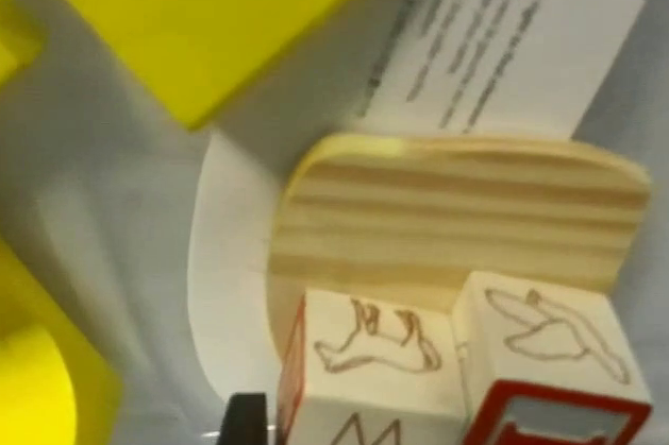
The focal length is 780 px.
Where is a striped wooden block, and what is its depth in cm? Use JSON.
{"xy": [457, 210], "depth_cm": 14.3}
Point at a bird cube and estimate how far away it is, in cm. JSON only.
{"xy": [548, 386], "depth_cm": 13.0}
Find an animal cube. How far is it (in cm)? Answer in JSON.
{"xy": [372, 401], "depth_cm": 13.3}
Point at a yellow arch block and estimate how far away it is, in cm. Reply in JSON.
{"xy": [12, 389], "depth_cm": 16.0}
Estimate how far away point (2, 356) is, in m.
0.16
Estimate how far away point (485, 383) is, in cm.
13.2
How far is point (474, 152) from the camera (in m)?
0.14
